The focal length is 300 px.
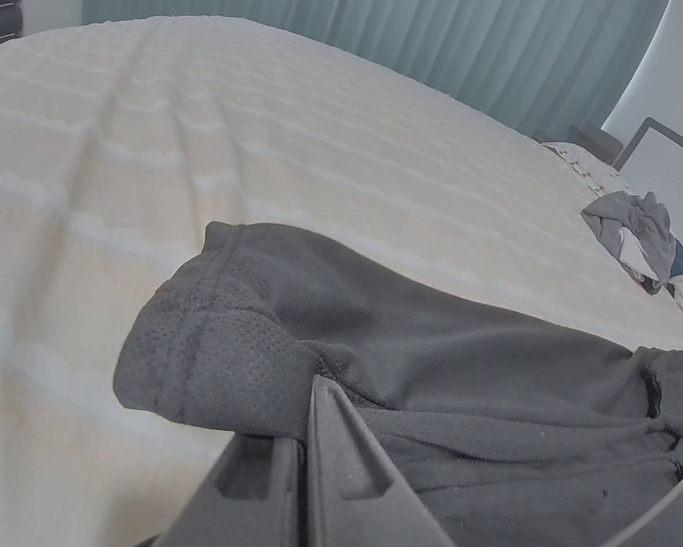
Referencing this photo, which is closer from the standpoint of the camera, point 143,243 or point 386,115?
point 143,243

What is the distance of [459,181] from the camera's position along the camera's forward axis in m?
0.36

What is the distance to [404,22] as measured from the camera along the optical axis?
3.719 feet

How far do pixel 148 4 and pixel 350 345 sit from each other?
6.873 ft

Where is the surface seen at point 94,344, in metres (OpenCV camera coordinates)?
(-0.096, 0.032, 0.094)

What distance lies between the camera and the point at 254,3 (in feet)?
3.58

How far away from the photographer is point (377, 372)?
13.5 centimetres

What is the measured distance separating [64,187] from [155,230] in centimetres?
7.0

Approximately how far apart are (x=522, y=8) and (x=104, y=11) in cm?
240.4

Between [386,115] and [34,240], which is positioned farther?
[386,115]

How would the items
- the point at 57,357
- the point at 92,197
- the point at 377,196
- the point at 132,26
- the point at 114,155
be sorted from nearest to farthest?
the point at 57,357 < the point at 92,197 < the point at 114,155 < the point at 377,196 < the point at 132,26

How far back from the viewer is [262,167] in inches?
8.52

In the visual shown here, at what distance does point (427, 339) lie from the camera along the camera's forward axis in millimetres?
159

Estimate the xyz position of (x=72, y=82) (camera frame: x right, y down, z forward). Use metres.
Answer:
(-0.272, -0.188, 0.188)

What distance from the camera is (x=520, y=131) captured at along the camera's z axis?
57.18 inches

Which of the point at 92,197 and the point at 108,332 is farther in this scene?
the point at 92,197

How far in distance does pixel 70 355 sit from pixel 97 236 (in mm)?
65

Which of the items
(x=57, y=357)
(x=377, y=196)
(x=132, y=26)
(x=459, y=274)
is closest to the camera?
(x=57, y=357)

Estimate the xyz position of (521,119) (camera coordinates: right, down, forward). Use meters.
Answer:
(1.035, -0.815, 1.405)

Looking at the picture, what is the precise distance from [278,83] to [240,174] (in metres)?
0.28

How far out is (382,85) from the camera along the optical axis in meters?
0.69

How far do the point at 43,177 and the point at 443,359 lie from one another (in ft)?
0.84

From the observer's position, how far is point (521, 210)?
394mm
